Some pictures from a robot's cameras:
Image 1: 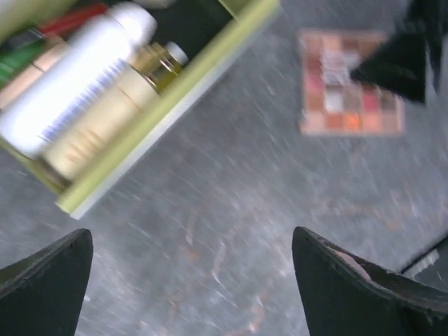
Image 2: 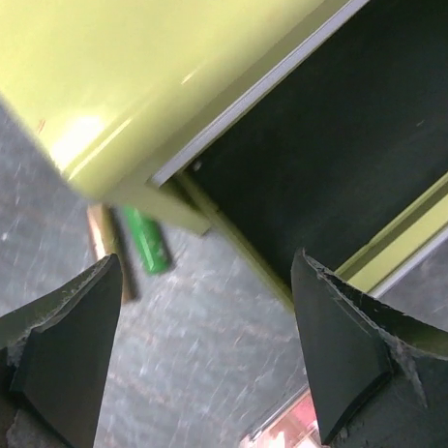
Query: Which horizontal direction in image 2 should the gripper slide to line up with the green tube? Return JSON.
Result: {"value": "left"}
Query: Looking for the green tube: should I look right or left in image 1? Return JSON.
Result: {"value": "left"}
